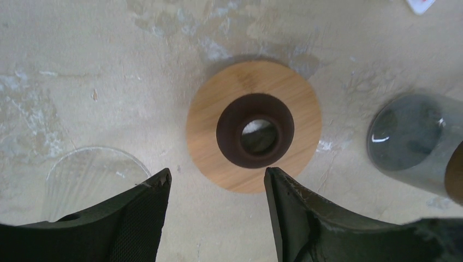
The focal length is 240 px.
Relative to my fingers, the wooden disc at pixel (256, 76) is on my right.
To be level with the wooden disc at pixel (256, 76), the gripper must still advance 8 centimetres.
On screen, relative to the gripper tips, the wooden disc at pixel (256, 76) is higher.
